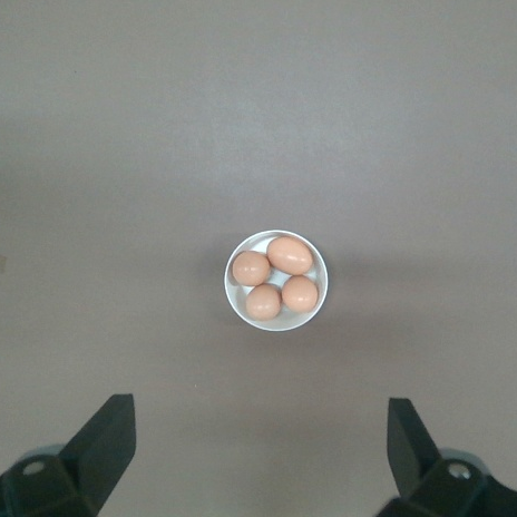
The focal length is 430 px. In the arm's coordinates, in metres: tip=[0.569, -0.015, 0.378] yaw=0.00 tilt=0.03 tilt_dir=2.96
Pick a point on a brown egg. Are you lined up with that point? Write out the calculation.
Brown egg: at (286, 252)
Where the gripper would land: (288, 270)
Error right in the picture ≈ -0.002 m
Error up in the picture ≈ 0.021 m
Picture right, in the arm's axes = (cos(yaw), sin(yaw)) = (cos(0.00), sin(0.00)) = (1.000, 0.000)
Picture up, in the arm's axes = (-sin(yaw), cos(yaw)) = (0.000, 1.000)
Move = error right × picture right + error up × picture up = -0.002 × (1.000, 0.000) + 0.021 × (0.000, 1.000) = (-0.002, 0.021) m
Target = tip + move = (0.569, -0.015) + (-0.002, 0.021) = (0.567, 0.006) m
Distance to move = √((-0.002)² + 0.021²) = 0.021 m
Lined up (within 0.02 m)? 0.021 ≥ 0.02, so no
